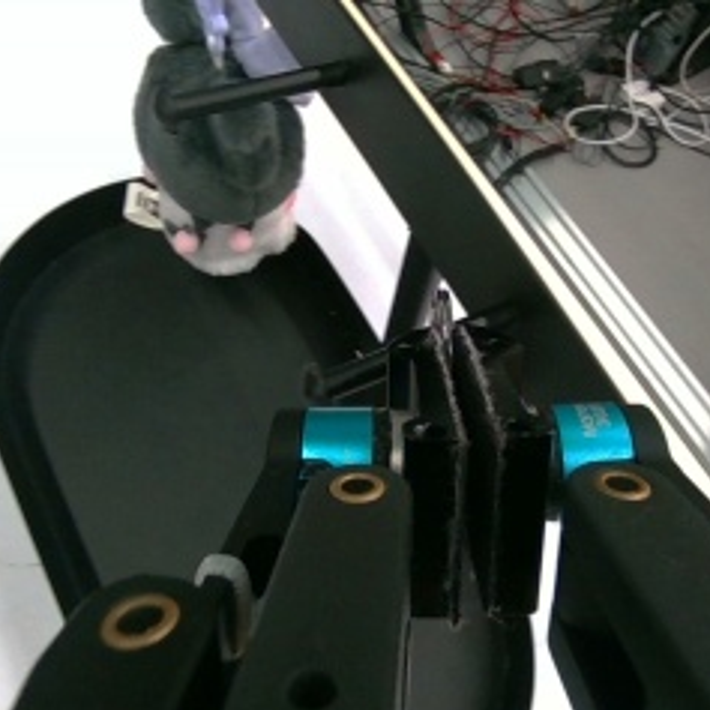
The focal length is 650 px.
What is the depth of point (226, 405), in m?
0.29
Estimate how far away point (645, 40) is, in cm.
131.9
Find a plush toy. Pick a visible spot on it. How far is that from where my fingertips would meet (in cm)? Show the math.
Where the fingertips would meet: at (431, 408), depth ≈ 11.2 cm
Plush toy: at (223, 160), depth ≈ 19.6 cm
Forward = object depth - fingertip depth = 19.6 - 11.2 = 8.4 cm
Right of the fingertips ≈ -5.6 cm
Down from the fingertips ≈ -6.9 cm
Distance = √(forward² + right² + down²) = √(8.4² + (-5.6)² + (-6.9)²) = 12.2 cm
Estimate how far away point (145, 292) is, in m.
0.31
